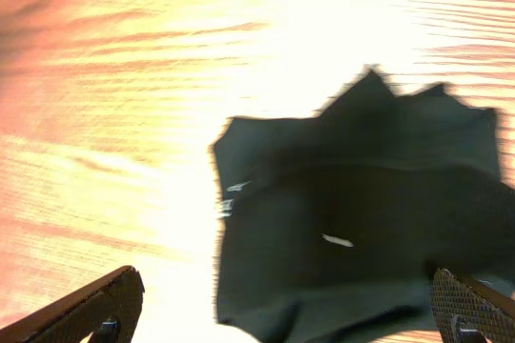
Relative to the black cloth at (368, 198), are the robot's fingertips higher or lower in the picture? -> lower
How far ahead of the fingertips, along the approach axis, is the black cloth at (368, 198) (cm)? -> 12.4 centimeters
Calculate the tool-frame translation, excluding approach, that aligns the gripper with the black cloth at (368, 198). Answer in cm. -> 5.9 centimeters to the right, 4.1 centimeters down
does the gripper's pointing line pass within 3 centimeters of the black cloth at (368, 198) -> no
